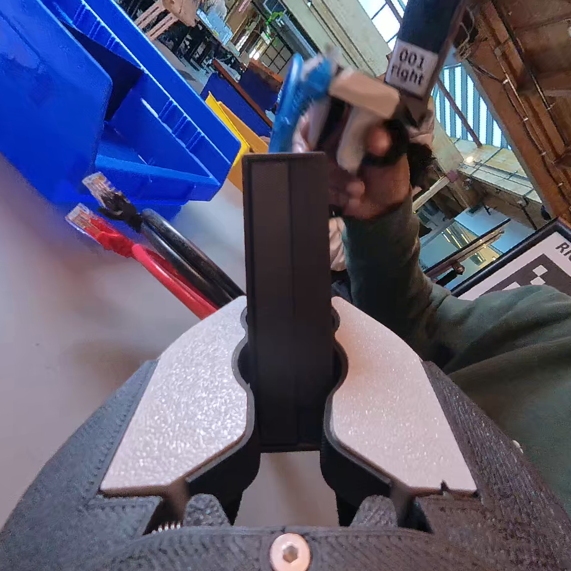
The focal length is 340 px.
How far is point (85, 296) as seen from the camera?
0.224 metres

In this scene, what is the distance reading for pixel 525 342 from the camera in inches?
13.76

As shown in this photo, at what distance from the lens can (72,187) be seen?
0.254 m

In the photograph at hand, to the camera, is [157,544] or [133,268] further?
[133,268]

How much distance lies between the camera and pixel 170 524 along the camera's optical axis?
5.9cm

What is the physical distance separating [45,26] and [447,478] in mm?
304

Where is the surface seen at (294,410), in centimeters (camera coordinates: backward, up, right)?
(-9.4, -3.6, 0.3)

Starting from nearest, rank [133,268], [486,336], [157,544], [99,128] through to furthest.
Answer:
[157,544]
[99,128]
[133,268]
[486,336]

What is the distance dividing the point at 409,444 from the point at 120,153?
0.442m

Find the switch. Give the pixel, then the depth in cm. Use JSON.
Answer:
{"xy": [287, 271], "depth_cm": 9.5}

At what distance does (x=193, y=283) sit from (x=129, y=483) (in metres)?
0.102

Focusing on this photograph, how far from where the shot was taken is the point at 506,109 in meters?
4.748

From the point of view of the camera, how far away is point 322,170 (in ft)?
0.318

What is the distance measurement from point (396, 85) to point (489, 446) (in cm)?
34.3

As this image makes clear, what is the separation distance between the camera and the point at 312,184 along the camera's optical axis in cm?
9.7

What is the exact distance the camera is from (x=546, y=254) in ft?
2.371

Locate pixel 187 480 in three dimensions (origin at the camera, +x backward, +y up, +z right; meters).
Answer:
(-0.060, -0.037, -0.018)

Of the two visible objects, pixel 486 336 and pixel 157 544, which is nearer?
pixel 157 544
